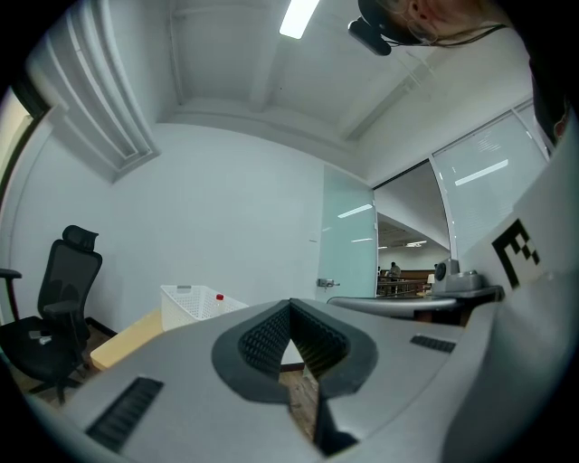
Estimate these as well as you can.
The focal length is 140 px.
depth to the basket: 59 centimetres
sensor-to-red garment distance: Red garment not visible
